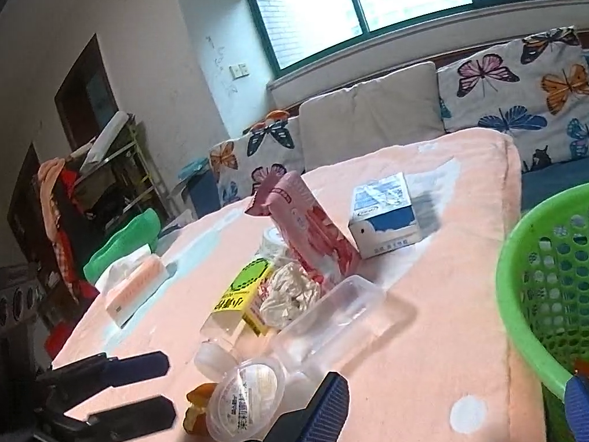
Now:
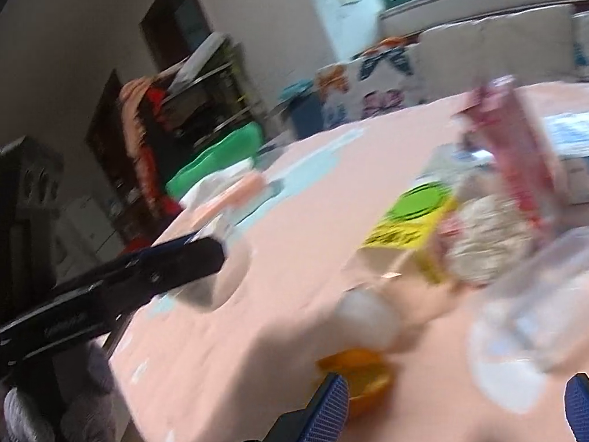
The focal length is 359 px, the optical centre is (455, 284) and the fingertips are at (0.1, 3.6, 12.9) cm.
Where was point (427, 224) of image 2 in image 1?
[251, 290]
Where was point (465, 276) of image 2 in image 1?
[272, 324]
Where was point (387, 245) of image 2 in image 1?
[227, 308]
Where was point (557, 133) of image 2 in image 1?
[356, 201]
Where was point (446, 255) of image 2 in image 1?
[259, 311]
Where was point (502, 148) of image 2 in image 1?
[285, 229]
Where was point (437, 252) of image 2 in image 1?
[254, 310]
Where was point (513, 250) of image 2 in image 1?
[305, 301]
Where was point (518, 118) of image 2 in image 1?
[301, 201]
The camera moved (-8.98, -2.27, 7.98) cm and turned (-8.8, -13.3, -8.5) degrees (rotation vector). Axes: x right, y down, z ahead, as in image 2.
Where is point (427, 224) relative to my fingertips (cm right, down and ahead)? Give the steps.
In image 1: (251, 290)
Lens distortion: too large to triangulate
Estimated depth ≈ 22.6 cm
Right of the camera = (x − centre x) × depth ÷ focal length = (427 − 455) × 22.6 ÷ 359 = -1.8 cm
Down from the camera = (y − centre y) × depth ÷ focal length = (224 − 284) × 22.6 ÷ 359 = -3.8 cm
From the fingertips = (right, down, depth) − fingertips = (-1.8, -3.8, 22.6) − (0.1, 3.6, 12.9) = (-1.9, -7.4, 9.7) cm
Between the fingers? no
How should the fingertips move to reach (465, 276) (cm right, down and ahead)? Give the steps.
In image 1: (272, 324)
Lens distortion: too large to triangulate
Estimated depth ≈ 20.9 cm
Right of the camera = (x − centre x) × depth ÷ focal length = (465 − 455) × 20.9 ÷ 359 = 0.6 cm
Down from the camera = (y − centre y) × depth ÷ focal length = (276 − 284) × 20.9 ÷ 359 = -0.5 cm
From the fingertips = (right, down, depth) − fingertips = (0.6, -0.5, 20.9) − (0.1, 3.6, 12.9) = (0.5, -4.1, 8.0) cm
Between the fingers? no
